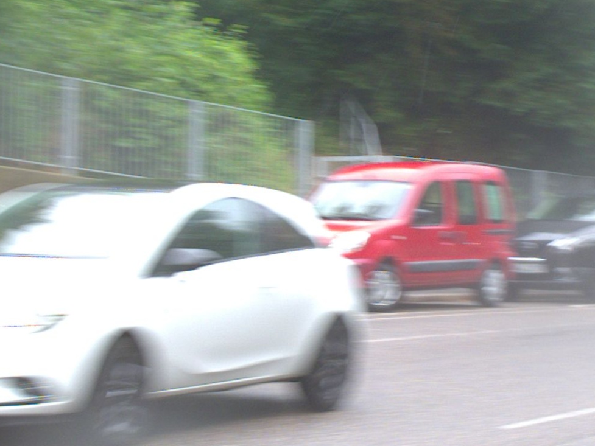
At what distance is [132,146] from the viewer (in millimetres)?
27010

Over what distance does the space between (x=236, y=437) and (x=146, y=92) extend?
618 inches

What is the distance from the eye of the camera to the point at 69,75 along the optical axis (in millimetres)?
27525

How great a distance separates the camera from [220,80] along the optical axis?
29.3 meters

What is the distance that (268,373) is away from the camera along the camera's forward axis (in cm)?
1256

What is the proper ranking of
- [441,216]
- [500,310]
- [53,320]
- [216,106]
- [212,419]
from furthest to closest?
[216,106]
[441,216]
[500,310]
[212,419]
[53,320]

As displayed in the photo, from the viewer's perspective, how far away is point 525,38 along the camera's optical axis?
117 feet

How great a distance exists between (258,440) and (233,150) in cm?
1723

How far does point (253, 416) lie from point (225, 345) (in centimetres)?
83

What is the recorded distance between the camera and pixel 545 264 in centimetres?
2791

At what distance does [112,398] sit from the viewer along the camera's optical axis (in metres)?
11.3

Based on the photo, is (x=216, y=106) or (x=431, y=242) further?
(x=216, y=106)

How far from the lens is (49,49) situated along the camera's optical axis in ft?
84.9

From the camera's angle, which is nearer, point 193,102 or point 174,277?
point 174,277

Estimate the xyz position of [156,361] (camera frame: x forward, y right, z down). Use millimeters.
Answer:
(11563, -785, 765)

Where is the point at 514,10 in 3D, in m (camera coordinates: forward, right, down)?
(34.53, 3.58, -3.49)

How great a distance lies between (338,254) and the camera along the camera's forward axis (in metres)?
13.4

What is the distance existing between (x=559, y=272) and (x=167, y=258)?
1674cm

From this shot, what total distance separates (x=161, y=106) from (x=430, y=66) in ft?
39.1

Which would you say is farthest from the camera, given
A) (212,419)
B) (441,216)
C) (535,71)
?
(535,71)

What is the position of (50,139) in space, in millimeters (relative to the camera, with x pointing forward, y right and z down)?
(26169, -3092, -1049)

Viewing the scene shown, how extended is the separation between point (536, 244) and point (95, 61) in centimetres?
629

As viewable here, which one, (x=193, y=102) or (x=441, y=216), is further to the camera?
(x=193, y=102)
